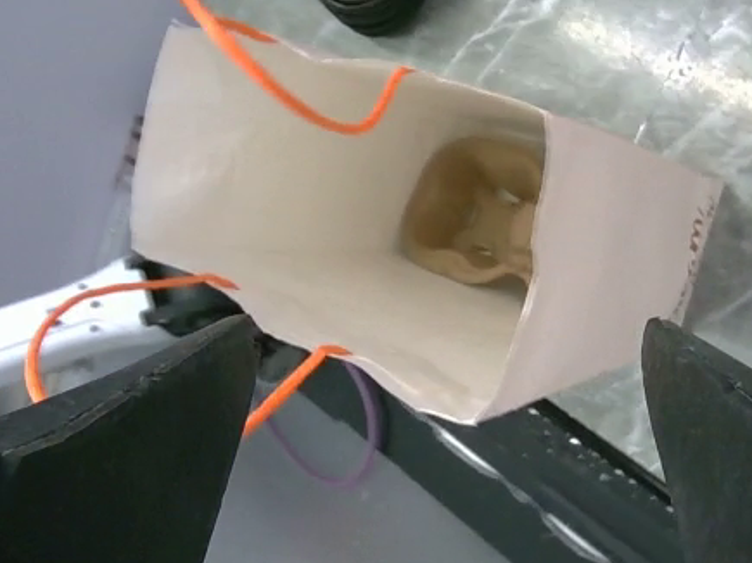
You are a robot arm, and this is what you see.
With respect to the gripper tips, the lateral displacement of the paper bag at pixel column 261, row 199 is 11.4 centimetres left.
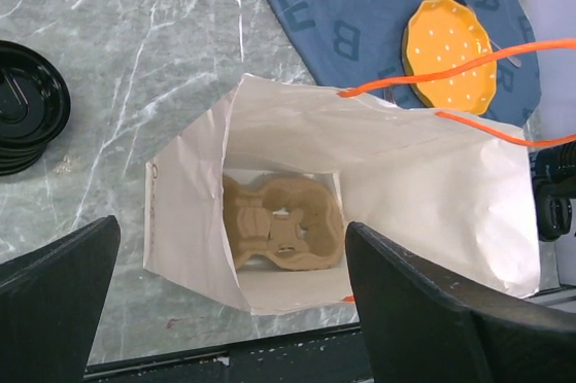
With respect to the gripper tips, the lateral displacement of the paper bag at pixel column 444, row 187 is 16.2 centimetres right.
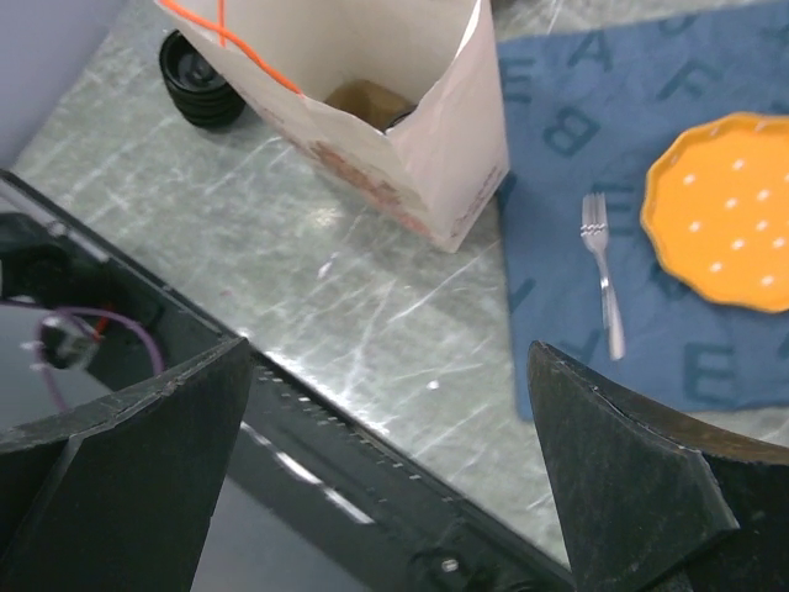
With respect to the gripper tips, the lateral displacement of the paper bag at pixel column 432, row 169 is 2.4 centimetres right.
